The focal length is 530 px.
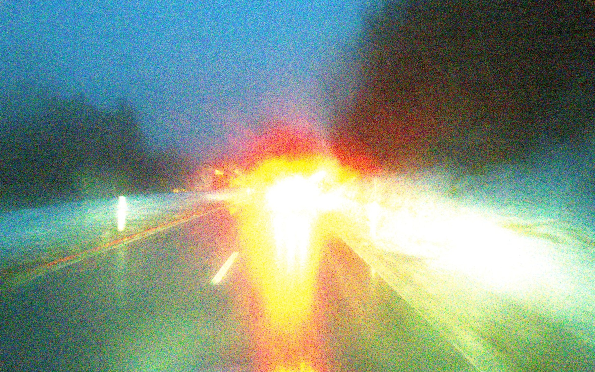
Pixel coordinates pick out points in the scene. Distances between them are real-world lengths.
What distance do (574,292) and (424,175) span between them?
1442cm

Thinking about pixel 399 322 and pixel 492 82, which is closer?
pixel 399 322

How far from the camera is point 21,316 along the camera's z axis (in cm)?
610

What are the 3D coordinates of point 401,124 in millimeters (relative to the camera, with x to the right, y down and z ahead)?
(6235, -3526, 32104)

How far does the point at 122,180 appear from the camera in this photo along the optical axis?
1516cm

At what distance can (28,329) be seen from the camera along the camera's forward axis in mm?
5486

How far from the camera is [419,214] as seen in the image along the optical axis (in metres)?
16.7

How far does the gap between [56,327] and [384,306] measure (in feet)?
12.8

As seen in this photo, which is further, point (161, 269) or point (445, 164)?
point (445, 164)

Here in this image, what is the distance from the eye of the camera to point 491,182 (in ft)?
45.7

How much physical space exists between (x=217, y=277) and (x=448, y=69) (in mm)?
13748

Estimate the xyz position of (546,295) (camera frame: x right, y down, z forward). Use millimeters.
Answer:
(3203, 1339, 6882)

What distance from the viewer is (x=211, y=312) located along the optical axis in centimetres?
641

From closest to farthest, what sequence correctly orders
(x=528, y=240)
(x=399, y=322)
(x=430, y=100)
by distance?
(x=399, y=322) < (x=528, y=240) < (x=430, y=100)

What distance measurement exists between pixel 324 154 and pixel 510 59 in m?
50.5

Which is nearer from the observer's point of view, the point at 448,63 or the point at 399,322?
the point at 399,322

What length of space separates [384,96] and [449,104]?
899cm

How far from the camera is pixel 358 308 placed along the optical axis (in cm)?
669

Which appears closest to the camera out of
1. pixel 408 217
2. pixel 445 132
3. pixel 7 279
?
pixel 7 279

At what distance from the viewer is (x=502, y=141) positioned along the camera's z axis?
51.8 feet

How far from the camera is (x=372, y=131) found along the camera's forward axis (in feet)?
136

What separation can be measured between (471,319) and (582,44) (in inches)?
388

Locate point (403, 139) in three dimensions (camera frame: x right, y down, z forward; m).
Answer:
(5.39, -2.23, 27.14)
